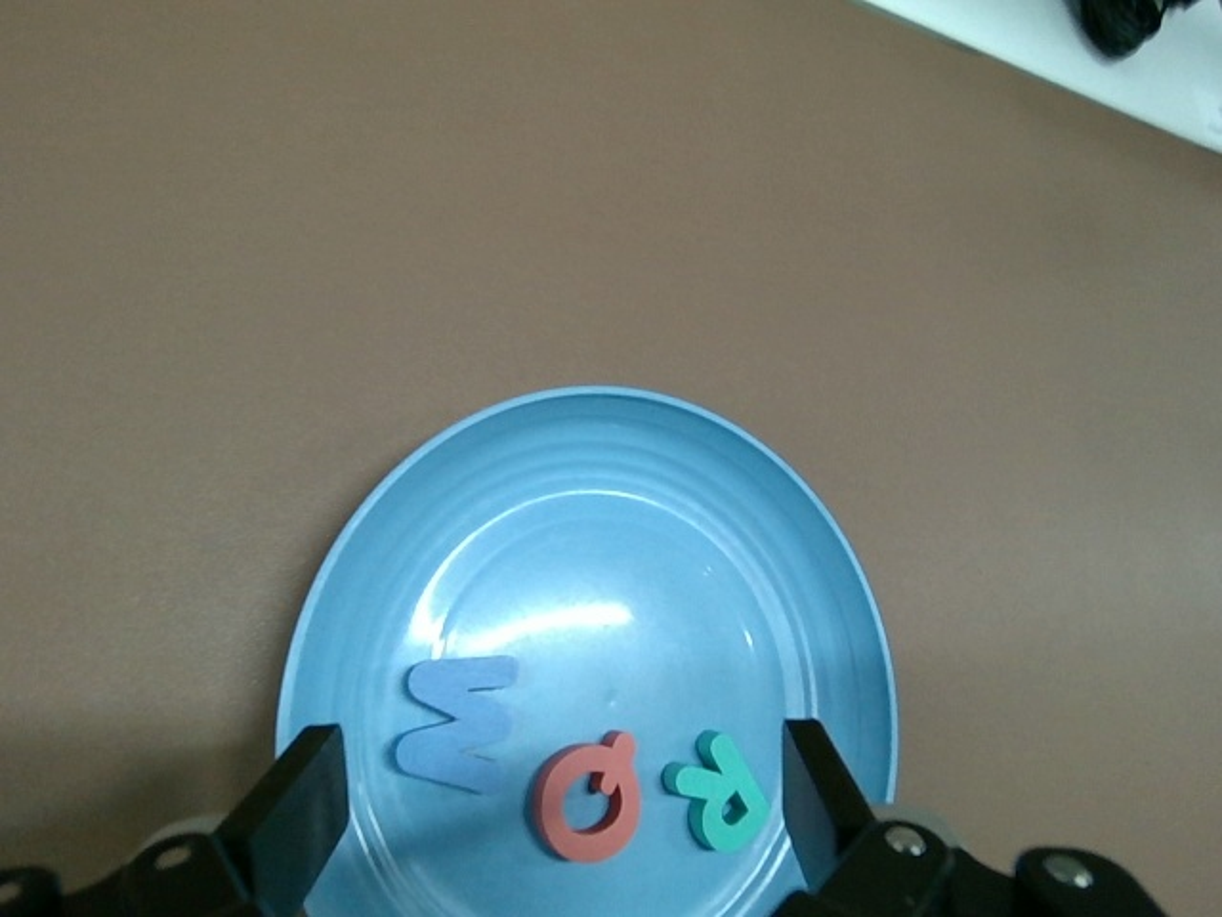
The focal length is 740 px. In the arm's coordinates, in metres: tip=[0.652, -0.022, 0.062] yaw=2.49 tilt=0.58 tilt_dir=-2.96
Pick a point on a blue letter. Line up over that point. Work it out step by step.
Blue letter: at (434, 753)
Spot straight below the gripper: (494, 720)
Offset right in the image ≈ -0.018 m
Offset up in the image ≈ -0.008 m
Image right, in the arm's axes = (cos(yaw), sin(yaw)) = (cos(2.49), sin(2.49)) = (-0.795, 0.606)
Image up, in the arm's axes = (-sin(yaw), cos(yaw)) = (-0.606, -0.795)
Move = offset right × image right + offset up × image up = -0.018 × (-0.795, 0.606) + (-0.008) × (-0.606, -0.795) = (0.019, -0.005) m
Goal = tip + move = (0.652, -0.022) + (0.019, -0.005) = (0.671, -0.027) m
Distance to move = √(0.019² + (-0.005)²) = 0.01965 m
Lined up already (within 0.02 m)? 0.01965 < 0.02, so yes
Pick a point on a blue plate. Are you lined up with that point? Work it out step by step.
Blue plate: at (608, 539)
Spot straight below the gripper: (494, 720)
Offset right in the image ≈ 0.037 m
Offset up in the image ≈ 0.057 m
Image right, in the arm's axes = (cos(yaw), sin(yaw)) = (cos(2.49), sin(2.49)) = (-0.795, 0.606)
Image up, in the arm's axes = (-sin(yaw), cos(yaw)) = (-0.606, -0.795)
Move = offset right × image right + offset up × image up = 0.037 × (-0.795, 0.606) + 0.057 × (-0.606, -0.795) = (-0.064, -0.023) m
Goal = tip + move = (0.652, -0.022) + (-0.064, -0.023) = (0.588, -0.045) m
Distance to move = √((-0.064)² + (-0.023)²) = 0.068 m
Lined up (within 0.02 m)? 0.068 ≥ 0.02, so no
